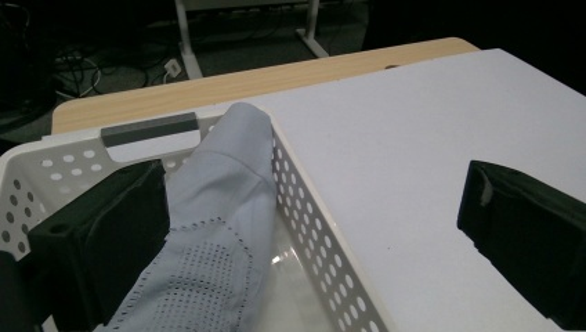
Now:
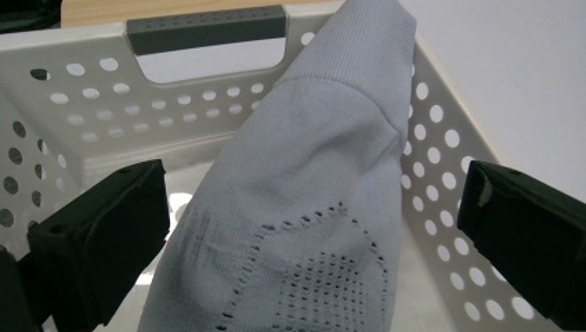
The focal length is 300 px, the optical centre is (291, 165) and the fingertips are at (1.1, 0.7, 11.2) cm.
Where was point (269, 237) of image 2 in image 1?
[172, 234]
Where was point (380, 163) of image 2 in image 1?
[253, 196]
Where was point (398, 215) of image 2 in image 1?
[266, 227]
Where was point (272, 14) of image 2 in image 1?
[188, 118]
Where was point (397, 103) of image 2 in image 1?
[259, 161]
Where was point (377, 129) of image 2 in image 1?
[245, 177]
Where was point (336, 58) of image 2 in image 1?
[218, 140]
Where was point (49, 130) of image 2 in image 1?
[46, 197]
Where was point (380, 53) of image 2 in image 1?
[244, 135]
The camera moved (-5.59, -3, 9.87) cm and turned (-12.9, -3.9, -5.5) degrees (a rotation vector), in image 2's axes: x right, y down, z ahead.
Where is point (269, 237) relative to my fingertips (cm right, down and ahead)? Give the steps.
Same point in image 1: (172, 234)
Lens distortion: small
With the camera's turn undone = (172, 234) rotated by (12.9, 3.9, 5.5) degrees = (195, 154)
Disparity in y = 154 - 237 = -83 px
Pixels from centre = 154 - 165 = -11 px
Depth = (focal length × move down - pixels from centre × move ahead) / disparity = (300 × (-3) - (-11) × 9.87) / (-83) = (-900 - (-108.57)) / (-83) = -791.43 / (-83) = 9.5 cm
Right of the camera = (x - centre x) × depth / focal length = (269 - 291) × 9.5 / 300 = -0.7 cm
Down from the camera = (y - centre y) × depth / focal length = (237 - 165) × 9.5 / 300 = 2.3 cm
From the fingertips = (right, down, depth) - fingertips = (-0.7, 2.3, 9.5) - (1.1, 0.7, 11.2) = (-1.8, 1.6, -1.7) cm
Would the fingertips close on that exact spot? maybe
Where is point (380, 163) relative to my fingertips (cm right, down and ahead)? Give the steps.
Same point in image 1: (253, 196)
Lens distortion: small
With the camera's turn undone = (253, 196) rotated by (12.9, 3.9, 5.5) degrees = (274, 125)
Disparity in x = 274 - 380 = -106 px
Pixels from centre = 274 - 291 = -17 px
Depth = (focal length × move right - pixels from centre × move ahead) / disparity = (300 × (-5.59) - (-17) × 9.87) / (-106) = (-1677 - (-167.79)) / (-106) = -1509.21 / (-106) = 14.2 cm
Right of the camera = (x - centre x) × depth / focal length = (380 - 291) × 14.2 / 300 = 4.2 cm
Down from the camera = (y - centre y) × depth / focal length = (163 - 165) × 14.2 / 300 = -0.1 cm
From the fingertips = (right, down, depth) - fingertips = (4.2, -0.1, 14.2) - (1.1, 0.7, 11.2) = (3.1, -0.8, 3.0) cm
Would the fingertips close on that exact spot? no
